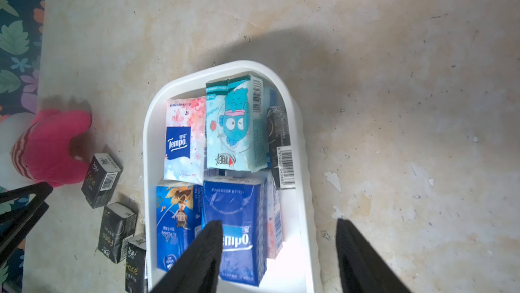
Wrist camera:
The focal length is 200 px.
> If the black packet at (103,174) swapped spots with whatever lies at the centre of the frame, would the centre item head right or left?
left
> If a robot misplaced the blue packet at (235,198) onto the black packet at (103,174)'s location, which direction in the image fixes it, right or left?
right
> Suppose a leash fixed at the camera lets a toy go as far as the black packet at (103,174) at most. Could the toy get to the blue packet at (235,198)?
yes
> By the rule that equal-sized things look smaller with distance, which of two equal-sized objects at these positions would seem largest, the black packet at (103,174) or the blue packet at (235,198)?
the blue packet
